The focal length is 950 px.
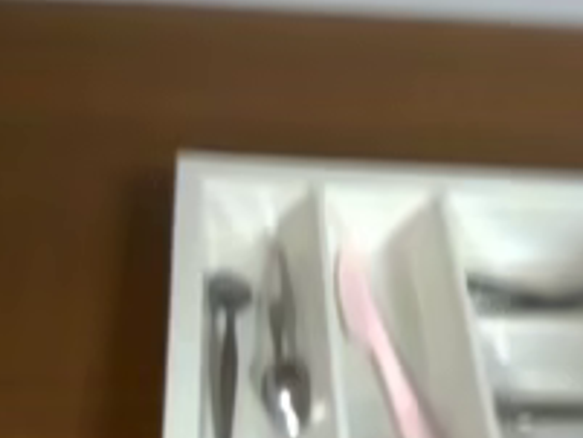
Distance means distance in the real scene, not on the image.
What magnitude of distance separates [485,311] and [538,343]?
0.126 feet

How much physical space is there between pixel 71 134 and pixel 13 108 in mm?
52

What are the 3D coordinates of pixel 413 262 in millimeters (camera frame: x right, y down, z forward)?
(79, 28, 633)

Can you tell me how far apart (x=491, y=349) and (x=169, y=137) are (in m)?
0.276

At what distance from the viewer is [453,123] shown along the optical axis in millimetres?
750

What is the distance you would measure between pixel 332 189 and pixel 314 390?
0.137 metres

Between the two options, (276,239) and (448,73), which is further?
(448,73)

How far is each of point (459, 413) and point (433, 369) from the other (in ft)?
0.141

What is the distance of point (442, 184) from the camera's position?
2.072 feet

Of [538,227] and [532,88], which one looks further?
[532,88]

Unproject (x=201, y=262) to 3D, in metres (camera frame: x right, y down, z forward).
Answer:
(-0.054, 0.025, 0.562)

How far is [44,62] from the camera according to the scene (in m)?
0.734

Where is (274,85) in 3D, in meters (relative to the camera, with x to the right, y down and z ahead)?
(-0.015, -0.108, 0.752)

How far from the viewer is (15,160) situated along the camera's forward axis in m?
0.658

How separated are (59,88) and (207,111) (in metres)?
0.116

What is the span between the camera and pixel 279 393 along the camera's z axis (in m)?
0.553

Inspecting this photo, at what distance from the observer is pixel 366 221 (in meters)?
0.634

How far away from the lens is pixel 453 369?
0.560 meters

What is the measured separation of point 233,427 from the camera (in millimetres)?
546

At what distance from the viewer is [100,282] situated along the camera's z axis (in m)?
0.599
